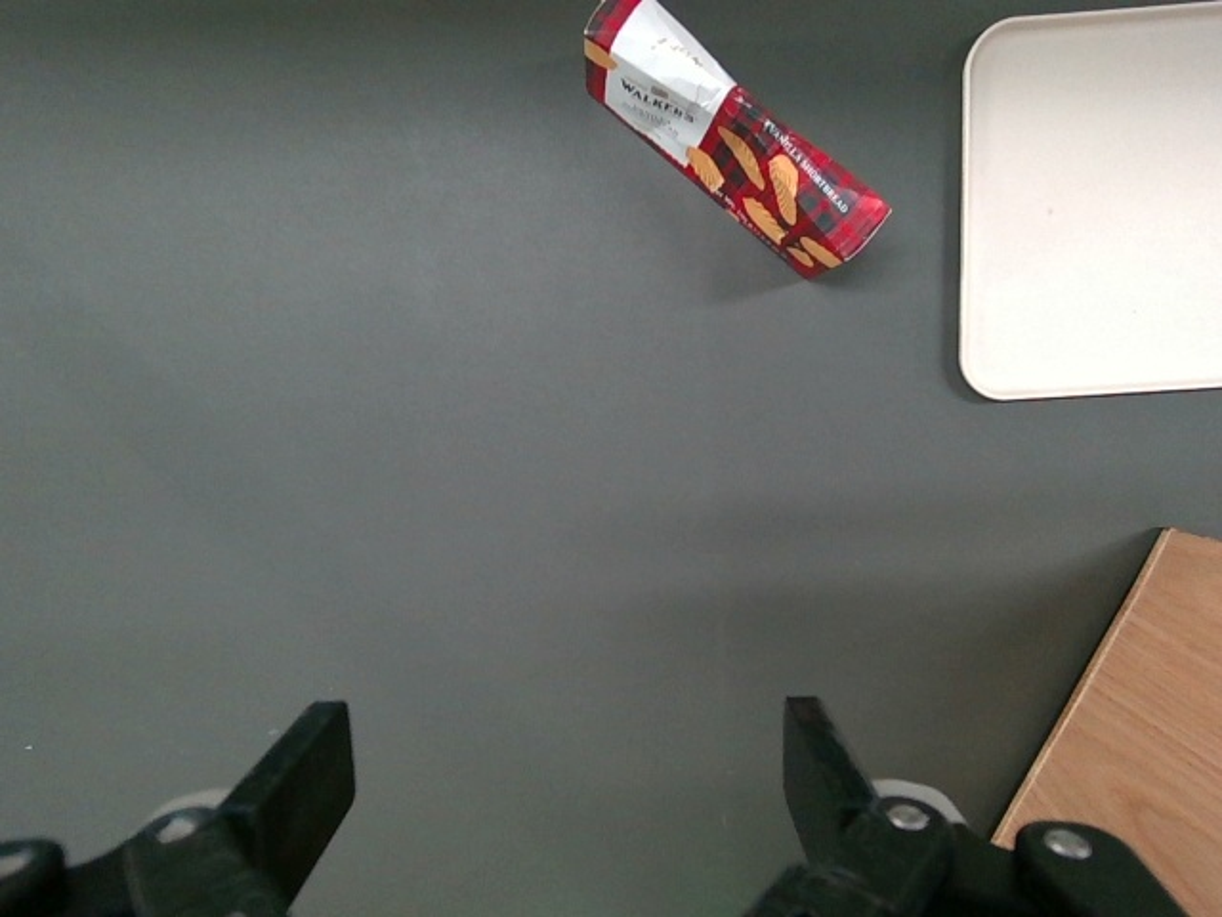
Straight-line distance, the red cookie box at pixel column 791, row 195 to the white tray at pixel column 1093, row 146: 258 mm.
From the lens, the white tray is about 530 mm away.
